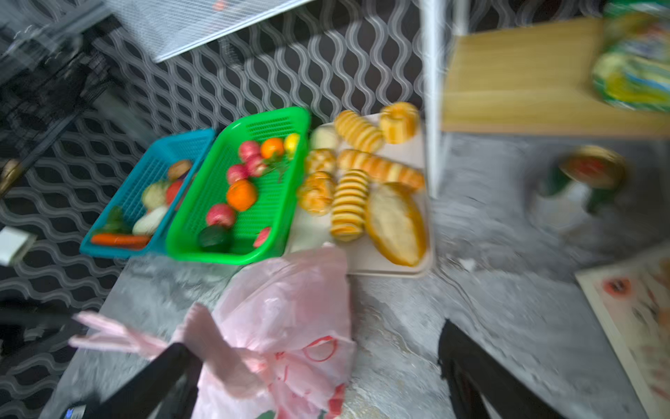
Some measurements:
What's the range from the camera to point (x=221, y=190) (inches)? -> Maybe 23.6 inches.
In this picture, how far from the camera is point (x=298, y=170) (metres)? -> Around 0.492 metres.
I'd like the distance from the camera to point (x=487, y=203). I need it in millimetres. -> Around 393 millimetres.
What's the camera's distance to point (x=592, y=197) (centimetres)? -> That's 26.0 centimetres.
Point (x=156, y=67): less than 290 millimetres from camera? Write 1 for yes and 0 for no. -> 0
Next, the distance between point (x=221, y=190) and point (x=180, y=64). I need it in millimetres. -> I'd say 303 millimetres.
